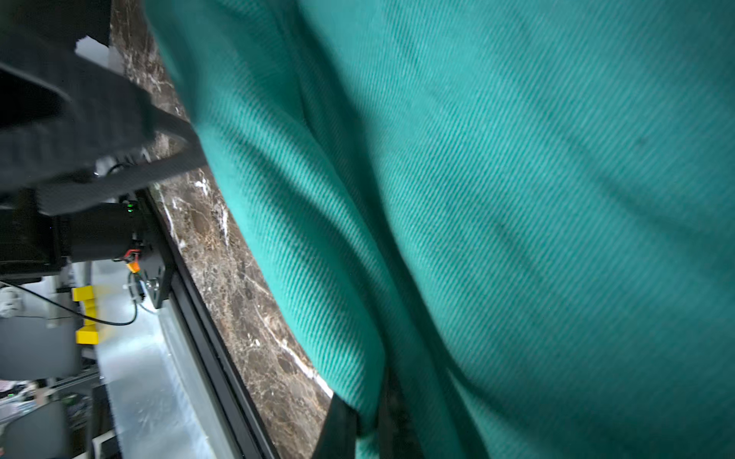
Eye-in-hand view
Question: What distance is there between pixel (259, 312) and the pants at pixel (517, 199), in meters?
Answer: 0.17 meters

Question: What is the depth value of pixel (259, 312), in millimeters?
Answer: 182 millimeters

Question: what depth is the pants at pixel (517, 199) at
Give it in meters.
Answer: 0.07 meters

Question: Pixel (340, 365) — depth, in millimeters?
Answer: 77 millimeters

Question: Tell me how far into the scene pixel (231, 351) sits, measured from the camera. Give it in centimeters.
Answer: 21 centimeters

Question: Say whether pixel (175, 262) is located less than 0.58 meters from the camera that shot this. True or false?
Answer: True

